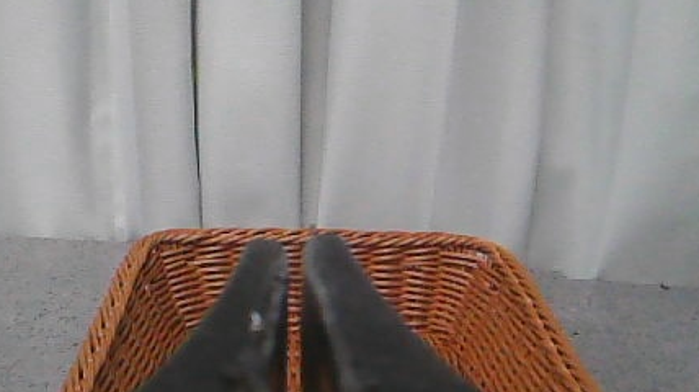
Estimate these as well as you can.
Input: Tell me the sideways offset of the brown wicker basket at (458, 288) relative to the end effector. Report lengths in millimetres. Leave out the unit. Count left as positive.
Output: -112
Input: The brown wicker basket — how far ahead of the fingertips along the approach axis in millimetres? Leave out the unit.
Output: 348
